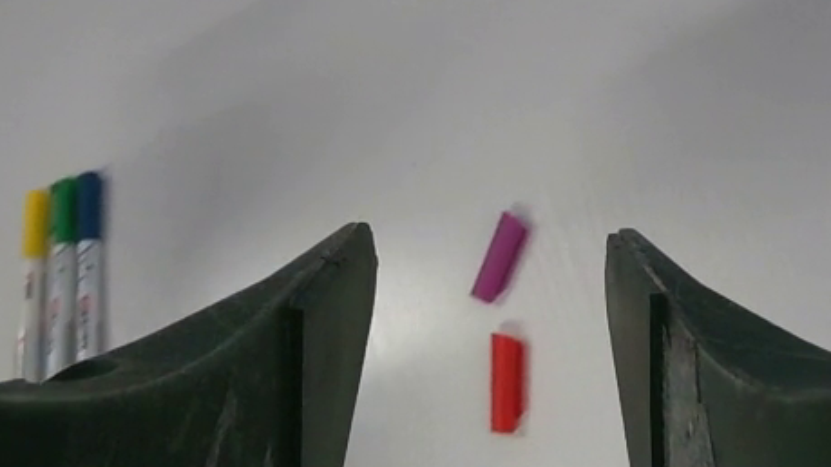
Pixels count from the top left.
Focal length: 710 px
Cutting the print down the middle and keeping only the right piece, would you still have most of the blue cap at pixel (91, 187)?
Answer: No.
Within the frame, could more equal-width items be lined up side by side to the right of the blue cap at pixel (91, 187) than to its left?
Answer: Yes.
